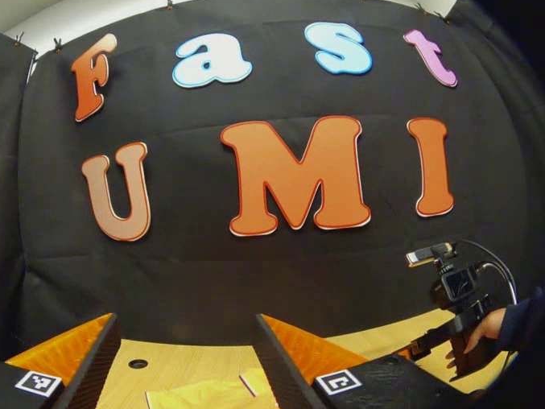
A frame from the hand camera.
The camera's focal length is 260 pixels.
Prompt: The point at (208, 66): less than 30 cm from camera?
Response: No

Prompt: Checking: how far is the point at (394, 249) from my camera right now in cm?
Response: 69.2 cm

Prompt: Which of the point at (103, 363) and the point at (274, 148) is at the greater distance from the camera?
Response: The point at (274, 148)

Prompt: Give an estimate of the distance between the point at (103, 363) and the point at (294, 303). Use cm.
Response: 65.8 cm

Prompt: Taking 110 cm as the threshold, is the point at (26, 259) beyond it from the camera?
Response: No

